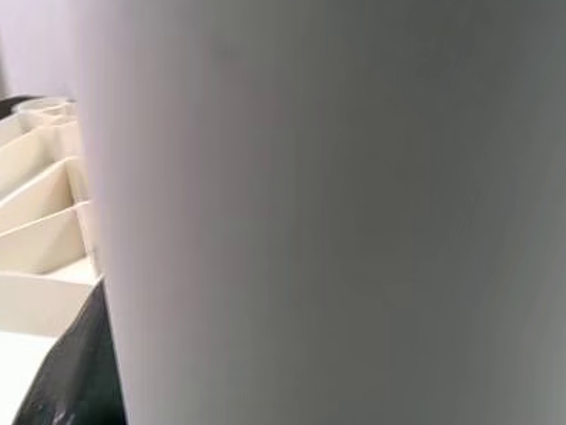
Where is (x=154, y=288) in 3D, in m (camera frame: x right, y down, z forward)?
(-0.012, 0.007, 0.052)

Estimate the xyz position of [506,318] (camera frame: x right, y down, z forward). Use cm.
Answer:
(1.9, 0.9, 5.1)

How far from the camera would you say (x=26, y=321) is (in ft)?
0.906

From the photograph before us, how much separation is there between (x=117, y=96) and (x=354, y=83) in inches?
0.76

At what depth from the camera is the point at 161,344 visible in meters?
0.054

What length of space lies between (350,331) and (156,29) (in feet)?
0.096

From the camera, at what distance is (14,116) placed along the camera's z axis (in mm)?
568

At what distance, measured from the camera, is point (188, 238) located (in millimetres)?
48

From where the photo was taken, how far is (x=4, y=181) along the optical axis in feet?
1.370

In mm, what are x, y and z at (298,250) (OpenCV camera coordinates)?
(1, 3, 47)

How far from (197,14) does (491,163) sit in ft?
0.079

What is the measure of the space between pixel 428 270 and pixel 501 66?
17 millimetres

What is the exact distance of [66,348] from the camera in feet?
0.215

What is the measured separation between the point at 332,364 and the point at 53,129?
51.7 cm

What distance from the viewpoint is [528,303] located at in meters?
0.050

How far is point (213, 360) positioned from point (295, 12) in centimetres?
3.2

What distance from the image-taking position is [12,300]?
0.912ft

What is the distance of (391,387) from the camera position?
0.053m
